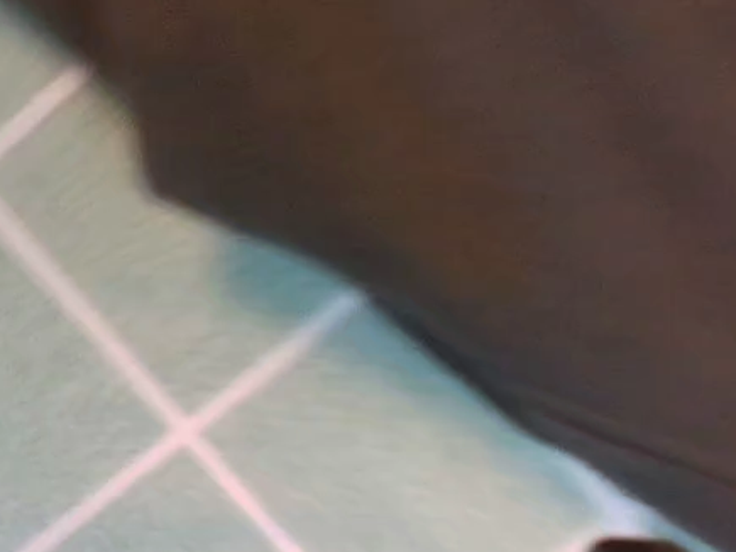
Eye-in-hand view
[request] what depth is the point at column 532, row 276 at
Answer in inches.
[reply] Roughly 8.8 in.
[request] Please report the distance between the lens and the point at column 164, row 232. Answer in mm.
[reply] 223 mm, roughly.
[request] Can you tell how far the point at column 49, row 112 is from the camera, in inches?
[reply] 8.7 in from the camera.
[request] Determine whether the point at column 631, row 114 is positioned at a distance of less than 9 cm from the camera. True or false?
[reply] false
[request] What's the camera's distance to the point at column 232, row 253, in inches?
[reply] 8.8 in.
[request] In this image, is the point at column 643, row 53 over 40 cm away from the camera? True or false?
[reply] false
